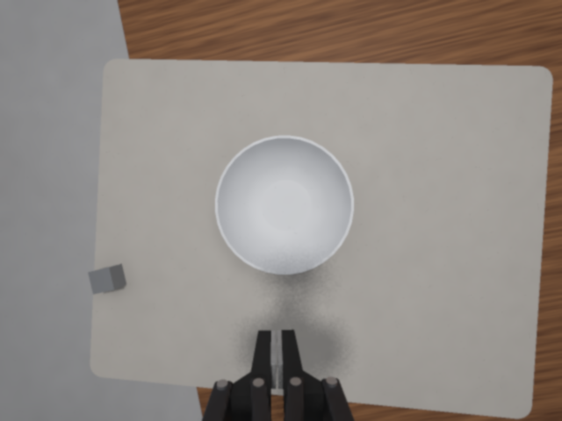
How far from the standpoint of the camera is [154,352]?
0.457 m

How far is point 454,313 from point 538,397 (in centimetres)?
14.6

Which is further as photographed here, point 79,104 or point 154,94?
point 79,104

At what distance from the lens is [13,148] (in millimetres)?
1324

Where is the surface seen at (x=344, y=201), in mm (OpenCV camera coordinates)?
(76, -11, 396)

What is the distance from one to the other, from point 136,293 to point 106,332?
0.234 ft

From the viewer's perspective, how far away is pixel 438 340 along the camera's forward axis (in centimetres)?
42.5

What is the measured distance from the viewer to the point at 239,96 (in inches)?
17.47

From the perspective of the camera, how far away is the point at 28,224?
4.336 feet

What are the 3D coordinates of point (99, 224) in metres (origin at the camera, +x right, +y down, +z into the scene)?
(-0.253, 0.019, 0.462)

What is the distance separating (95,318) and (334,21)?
0.520 metres

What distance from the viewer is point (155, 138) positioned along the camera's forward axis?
0.454 metres

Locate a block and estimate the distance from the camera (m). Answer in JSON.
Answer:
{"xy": [107, 279], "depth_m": 0.430}

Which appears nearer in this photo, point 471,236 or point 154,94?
point 471,236

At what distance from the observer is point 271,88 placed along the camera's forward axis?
0.440 metres

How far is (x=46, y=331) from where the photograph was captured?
132.0 centimetres

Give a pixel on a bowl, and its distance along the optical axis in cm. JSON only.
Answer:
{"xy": [284, 204], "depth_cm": 43.6}

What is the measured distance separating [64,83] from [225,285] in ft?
4.279
